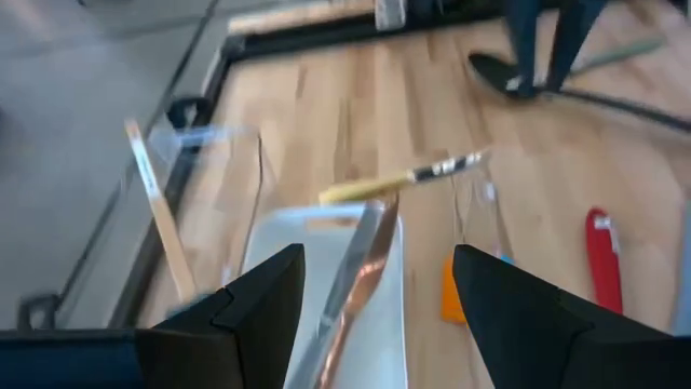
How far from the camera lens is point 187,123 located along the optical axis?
56.4 centimetres

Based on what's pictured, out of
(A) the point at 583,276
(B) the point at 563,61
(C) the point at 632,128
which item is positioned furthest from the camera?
(C) the point at 632,128

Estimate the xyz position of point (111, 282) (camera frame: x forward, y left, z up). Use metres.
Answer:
(0.397, 0.271, -0.097)

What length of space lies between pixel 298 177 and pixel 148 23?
3.163 metres

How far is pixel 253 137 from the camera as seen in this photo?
20.67 inches

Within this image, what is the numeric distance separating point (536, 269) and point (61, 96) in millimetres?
3193

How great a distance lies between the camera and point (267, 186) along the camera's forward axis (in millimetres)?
462

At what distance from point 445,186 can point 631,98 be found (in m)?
0.264

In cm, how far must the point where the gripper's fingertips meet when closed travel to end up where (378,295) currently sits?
25.0

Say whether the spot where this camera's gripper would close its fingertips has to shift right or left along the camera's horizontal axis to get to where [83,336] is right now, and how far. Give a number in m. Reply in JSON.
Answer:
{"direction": "left", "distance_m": 0.037}

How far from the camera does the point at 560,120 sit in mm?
433

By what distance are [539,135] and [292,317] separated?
0.432m

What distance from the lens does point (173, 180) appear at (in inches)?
19.05

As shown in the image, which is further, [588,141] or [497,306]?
[588,141]

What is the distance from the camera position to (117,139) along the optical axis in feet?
6.727

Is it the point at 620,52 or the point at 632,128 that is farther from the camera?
the point at 620,52

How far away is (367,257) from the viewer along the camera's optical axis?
0.978 ft

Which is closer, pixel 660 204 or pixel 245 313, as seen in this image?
pixel 245 313

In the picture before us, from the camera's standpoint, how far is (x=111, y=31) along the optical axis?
112.54 inches

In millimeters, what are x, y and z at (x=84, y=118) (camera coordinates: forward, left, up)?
(2250, 1716, 516)

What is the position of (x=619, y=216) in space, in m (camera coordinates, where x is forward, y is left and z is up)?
(0.348, -0.273, -0.019)

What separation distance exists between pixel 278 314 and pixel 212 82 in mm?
614

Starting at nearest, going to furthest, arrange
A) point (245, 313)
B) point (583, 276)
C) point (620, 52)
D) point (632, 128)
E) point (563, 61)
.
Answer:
point (245, 313)
point (563, 61)
point (583, 276)
point (632, 128)
point (620, 52)

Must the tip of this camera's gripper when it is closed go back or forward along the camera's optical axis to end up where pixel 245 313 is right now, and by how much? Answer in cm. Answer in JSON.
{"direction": "back", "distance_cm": 4.6}

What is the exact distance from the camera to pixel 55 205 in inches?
71.99

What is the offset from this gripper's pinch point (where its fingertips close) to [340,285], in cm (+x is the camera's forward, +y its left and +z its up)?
(19.1, 1.7, -5.7)

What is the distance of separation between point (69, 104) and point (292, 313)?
3.069 meters
